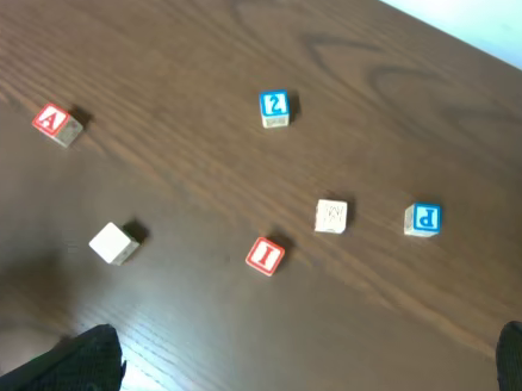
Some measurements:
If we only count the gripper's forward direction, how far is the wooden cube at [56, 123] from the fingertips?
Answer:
The wooden cube at [56, 123] is 13 inches ahead.
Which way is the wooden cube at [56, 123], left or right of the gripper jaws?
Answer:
The answer is left.
